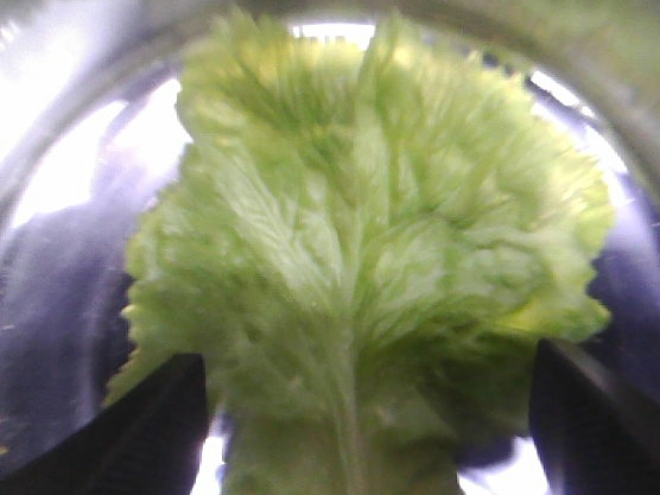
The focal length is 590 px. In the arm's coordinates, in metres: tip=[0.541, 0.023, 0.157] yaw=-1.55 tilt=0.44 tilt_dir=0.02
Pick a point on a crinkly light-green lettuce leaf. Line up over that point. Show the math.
Crinkly light-green lettuce leaf: pixel (380, 215)
Spot straight below the gripper: (367, 383)
Offset right in the image ≈ 0.002 m
Offset up in the image ≈ 0.035 m
Image right, in the arm's axes = (cos(yaw), sin(yaw)) = (cos(-1.55), sin(-1.55)) = (0.021, -1.000)
Image up, in the arm's axes = (-sin(yaw), cos(yaw)) = (1.000, 0.021)
Move = offset right × image right + offset up × image up = 0.002 × (0.021, -1.000) + 0.035 × (1.000, 0.021) = (0.035, -0.001) m
Target = tip + move = (0.541, 0.023) + (0.035, -0.001) = (0.576, 0.022) m
Length of the move = √(0.035² + (-0.001)²) = 0.035 m
Already lined up (within 0.02 m)? 0.035 ≥ 0.02, so no
